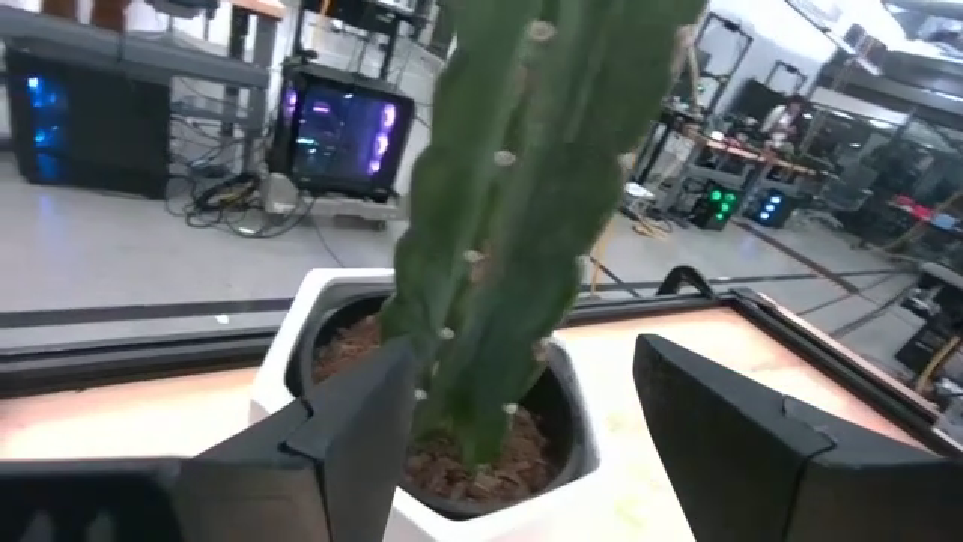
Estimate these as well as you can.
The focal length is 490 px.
how much distance between gripper fingers and the white pot at pixel [560, 505]
In millimetres, please. Reply in plain English. -> The straight-line distance between the gripper tips and the white pot at pixel [560, 505] is 72mm.
how much distance between gripper fingers and the cactus at pixel [552, 85]
In millimetres, please. Reply in plain English. -> The straight-line distance between the gripper tips and the cactus at pixel [552, 85] is 64mm.
